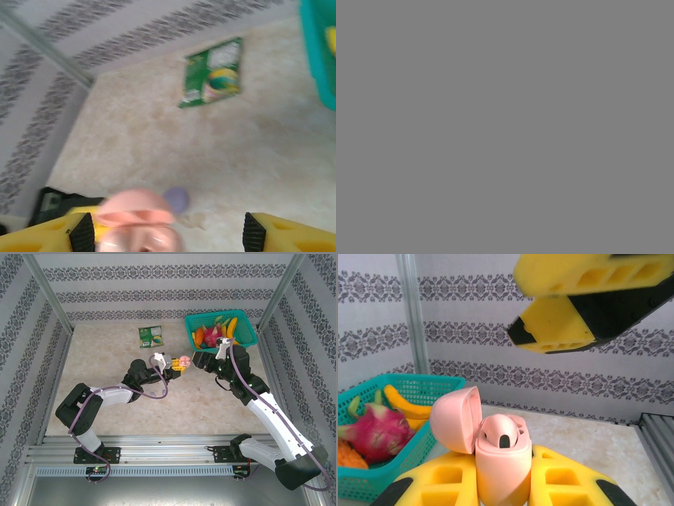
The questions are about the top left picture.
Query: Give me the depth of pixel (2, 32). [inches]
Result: I'd estimate 29.3 inches.
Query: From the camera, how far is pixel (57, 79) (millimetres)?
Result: Estimated at 866 millimetres.
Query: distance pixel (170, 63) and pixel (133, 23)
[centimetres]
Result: Close to 13.7 centimetres.
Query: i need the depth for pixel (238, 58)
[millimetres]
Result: Pixel (238, 58) sits about 541 millimetres away.
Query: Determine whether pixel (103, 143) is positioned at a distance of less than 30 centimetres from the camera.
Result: No
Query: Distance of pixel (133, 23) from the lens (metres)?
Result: Approximately 0.668 metres.
